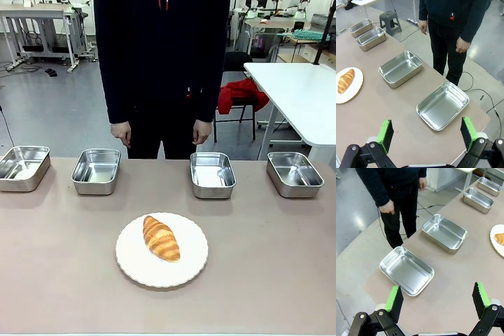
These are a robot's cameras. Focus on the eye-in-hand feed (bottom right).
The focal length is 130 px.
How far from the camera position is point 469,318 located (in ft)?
1.31

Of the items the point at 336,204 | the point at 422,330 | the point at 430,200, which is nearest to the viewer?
the point at 422,330

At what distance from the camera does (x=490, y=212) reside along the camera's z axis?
2.186ft

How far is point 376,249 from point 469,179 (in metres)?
1.47

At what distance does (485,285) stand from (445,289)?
6.83 inches

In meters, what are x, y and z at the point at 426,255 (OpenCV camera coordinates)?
(0.027, 0.014, 0.537)

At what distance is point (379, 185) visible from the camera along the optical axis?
0.59m

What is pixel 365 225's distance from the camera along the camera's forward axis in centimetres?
182.8

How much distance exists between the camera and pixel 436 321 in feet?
1.33

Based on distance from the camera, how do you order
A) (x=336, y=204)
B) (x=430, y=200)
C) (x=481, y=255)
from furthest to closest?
(x=336, y=204) → (x=430, y=200) → (x=481, y=255)

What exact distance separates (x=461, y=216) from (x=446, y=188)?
6.097 ft

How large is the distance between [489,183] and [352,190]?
2729mm

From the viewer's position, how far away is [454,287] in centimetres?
46.3

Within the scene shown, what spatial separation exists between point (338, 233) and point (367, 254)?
774 millimetres

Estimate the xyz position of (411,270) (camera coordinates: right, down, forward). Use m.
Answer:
(-0.035, 0.073, 0.505)

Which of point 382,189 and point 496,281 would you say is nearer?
point 496,281

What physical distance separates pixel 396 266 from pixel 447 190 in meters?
2.12

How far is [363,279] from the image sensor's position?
4.672ft

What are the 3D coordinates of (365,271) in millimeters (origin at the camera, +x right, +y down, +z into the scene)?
(-686, 239, 1477)

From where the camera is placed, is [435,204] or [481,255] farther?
[435,204]

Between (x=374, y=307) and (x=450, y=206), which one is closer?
(x=450, y=206)

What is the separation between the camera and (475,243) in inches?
22.14

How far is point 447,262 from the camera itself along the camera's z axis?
1.696ft
